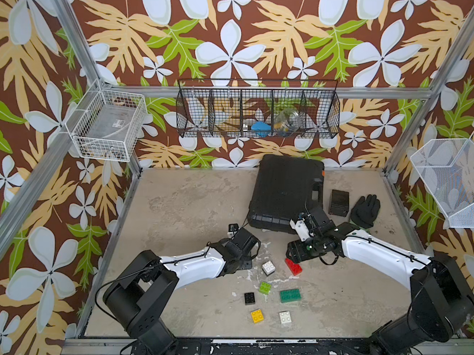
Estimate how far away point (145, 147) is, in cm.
117.4
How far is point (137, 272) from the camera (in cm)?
47.9
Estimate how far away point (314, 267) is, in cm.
93.0
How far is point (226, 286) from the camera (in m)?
0.890
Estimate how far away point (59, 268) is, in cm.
75.6
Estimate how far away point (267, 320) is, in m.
0.816
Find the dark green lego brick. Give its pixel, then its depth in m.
(289, 295), 0.855 m
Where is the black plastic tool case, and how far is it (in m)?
(286, 188), 1.066 m
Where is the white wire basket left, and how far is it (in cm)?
(109, 125), 87.3 cm
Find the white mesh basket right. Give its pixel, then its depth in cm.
(456, 173), 84.9 cm
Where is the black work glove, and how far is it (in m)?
(363, 214), 1.057 m
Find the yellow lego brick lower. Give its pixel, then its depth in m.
(257, 316), 0.812 m
